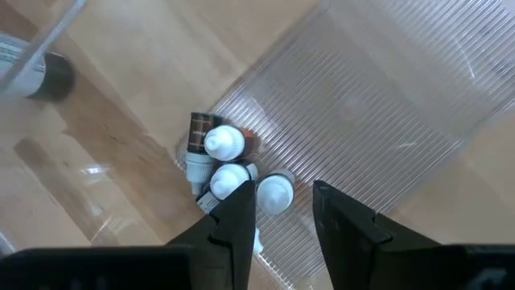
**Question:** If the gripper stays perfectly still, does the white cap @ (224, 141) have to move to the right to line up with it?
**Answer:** yes

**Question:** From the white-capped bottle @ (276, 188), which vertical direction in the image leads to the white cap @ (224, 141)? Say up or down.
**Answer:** up

